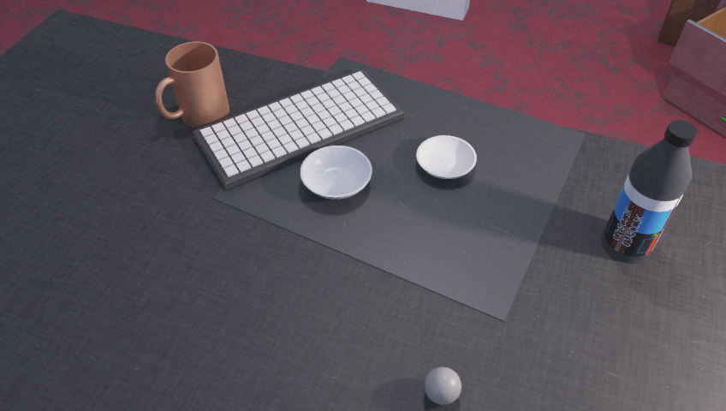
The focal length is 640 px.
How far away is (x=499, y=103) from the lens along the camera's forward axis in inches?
81.57

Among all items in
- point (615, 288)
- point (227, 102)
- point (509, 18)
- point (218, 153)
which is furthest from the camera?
point (509, 18)

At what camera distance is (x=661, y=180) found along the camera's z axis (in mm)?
721

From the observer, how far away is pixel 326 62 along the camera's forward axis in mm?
2221

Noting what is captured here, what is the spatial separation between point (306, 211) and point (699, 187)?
560mm

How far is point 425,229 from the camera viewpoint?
2.846 ft

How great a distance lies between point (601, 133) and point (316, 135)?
1.296 metres

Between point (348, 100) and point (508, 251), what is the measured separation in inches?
14.15

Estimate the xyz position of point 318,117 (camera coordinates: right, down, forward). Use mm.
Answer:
(-69, -136, 993)

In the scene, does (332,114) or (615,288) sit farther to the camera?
(332,114)

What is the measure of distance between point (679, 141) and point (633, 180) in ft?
0.241

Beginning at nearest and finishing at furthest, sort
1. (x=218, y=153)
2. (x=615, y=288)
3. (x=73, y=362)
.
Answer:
(x=73, y=362) < (x=615, y=288) < (x=218, y=153)

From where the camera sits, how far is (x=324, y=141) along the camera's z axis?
962 mm

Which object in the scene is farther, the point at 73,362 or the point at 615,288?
the point at 615,288

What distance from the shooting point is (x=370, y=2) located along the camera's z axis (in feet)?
8.081

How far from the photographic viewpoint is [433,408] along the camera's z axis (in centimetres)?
70.5

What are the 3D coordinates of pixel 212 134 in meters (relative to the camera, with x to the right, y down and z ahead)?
(-0.227, -0.107, 0.969)

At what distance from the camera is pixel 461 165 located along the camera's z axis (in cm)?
94.1

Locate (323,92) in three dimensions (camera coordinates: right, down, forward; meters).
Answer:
(-0.064, -0.182, 1.034)

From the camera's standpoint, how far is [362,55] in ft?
7.366

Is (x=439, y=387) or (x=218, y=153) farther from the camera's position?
(x=218, y=153)

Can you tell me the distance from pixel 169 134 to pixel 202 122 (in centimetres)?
5.4

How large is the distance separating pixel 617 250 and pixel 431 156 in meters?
0.290
